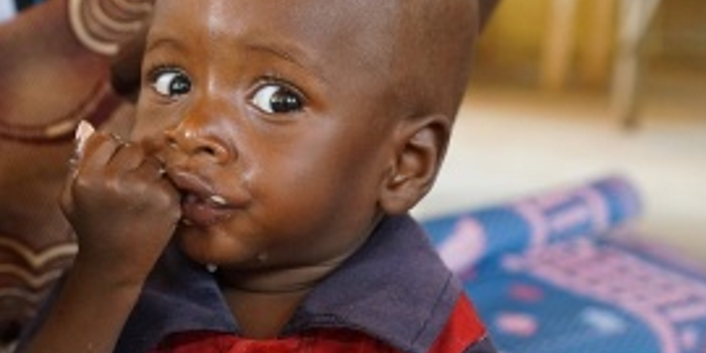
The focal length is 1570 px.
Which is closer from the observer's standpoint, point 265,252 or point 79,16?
point 265,252

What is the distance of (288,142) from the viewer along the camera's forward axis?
2.51 ft

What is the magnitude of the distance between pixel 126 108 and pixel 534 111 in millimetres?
3137

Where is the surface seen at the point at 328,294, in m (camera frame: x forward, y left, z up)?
(0.80, 0.01, -0.06)

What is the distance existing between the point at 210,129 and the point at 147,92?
0.19 feet

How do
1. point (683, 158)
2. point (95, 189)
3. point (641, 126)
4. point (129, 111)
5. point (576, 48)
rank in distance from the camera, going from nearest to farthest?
point (95, 189), point (129, 111), point (683, 158), point (641, 126), point (576, 48)

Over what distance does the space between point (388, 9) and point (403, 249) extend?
0.13 m

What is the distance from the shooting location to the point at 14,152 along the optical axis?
1120 mm

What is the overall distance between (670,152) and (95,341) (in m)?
2.72

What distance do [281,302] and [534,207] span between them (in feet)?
3.75

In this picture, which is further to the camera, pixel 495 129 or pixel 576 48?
pixel 576 48

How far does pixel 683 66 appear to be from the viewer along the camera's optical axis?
6190 millimetres

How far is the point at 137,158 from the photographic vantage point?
720mm

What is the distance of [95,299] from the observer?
76 centimetres

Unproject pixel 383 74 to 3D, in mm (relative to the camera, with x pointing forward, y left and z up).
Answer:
(784, -15, 51)

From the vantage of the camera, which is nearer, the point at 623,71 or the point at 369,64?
the point at 369,64

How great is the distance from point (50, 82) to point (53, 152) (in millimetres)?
56

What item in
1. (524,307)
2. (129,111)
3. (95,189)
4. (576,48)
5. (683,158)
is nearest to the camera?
(95,189)

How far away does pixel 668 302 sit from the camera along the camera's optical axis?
1.71m

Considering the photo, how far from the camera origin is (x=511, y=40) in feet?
20.0

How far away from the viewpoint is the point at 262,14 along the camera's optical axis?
2.51ft

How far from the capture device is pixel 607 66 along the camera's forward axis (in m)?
5.57

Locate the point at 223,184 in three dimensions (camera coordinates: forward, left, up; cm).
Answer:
(75, 6, 0)
